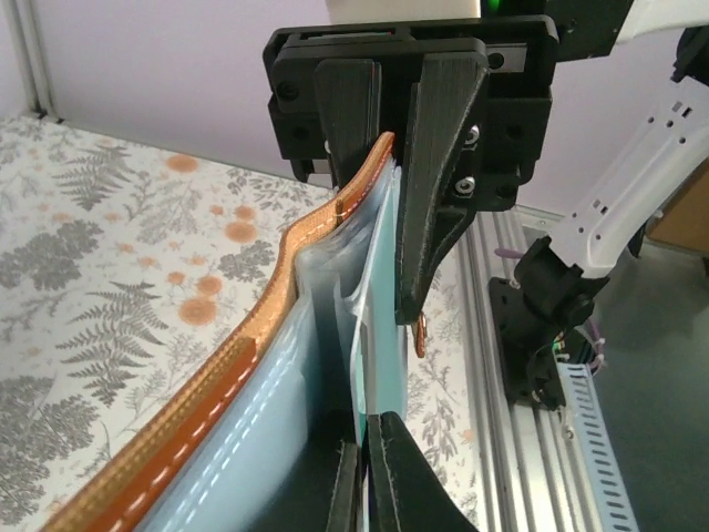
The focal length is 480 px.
The distance from the camera to the point at x=9, y=78 is 707 millimetres.
The point at x=206, y=147 appears at a camera distance of 816 millimetres.
Straight-line distance, the point at x=101, y=439 to the point at x=9, y=78: 597 millimetres.
Judging by eye, the point at x=667, y=403 is 591 millimetres from the camera.
